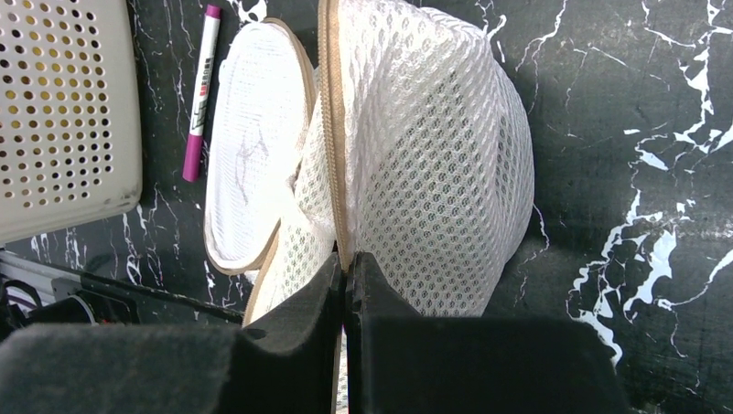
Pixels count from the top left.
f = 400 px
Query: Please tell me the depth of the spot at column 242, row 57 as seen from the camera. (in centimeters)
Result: 25.0 cm
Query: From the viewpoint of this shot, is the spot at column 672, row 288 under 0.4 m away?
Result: yes
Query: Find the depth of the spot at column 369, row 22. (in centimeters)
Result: 12.7 cm
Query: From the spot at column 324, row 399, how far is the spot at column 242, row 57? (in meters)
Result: 0.225 m
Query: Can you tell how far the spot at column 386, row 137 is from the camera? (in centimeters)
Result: 13.9 cm
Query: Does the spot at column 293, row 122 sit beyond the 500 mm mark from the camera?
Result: no
